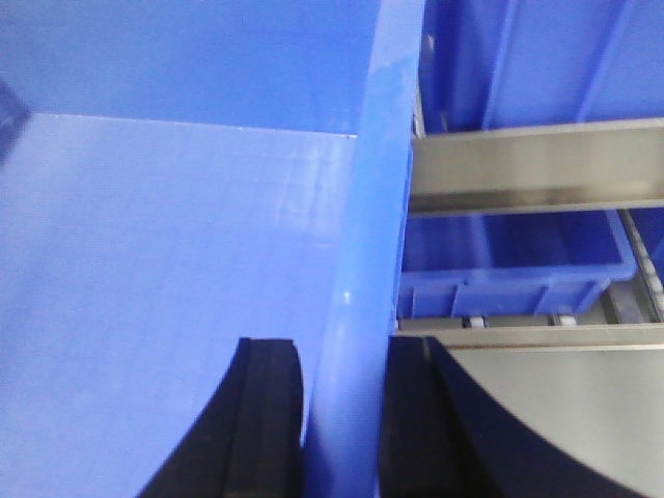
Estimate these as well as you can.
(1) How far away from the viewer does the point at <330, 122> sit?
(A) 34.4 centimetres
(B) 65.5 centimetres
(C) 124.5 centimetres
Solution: (A) 34.4 centimetres
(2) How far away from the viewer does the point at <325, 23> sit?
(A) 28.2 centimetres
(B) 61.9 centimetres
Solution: (A) 28.2 centimetres
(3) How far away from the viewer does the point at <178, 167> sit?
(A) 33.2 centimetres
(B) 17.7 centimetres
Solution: (A) 33.2 centimetres
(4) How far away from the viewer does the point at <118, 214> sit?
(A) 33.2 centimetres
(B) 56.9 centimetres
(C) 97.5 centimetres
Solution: (A) 33.2 centimetres
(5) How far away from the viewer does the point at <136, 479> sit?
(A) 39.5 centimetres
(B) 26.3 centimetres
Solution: (B) 26.3 centimetres
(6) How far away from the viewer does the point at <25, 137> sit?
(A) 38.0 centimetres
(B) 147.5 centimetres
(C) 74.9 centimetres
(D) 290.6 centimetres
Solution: (A) 38.0 centimetres
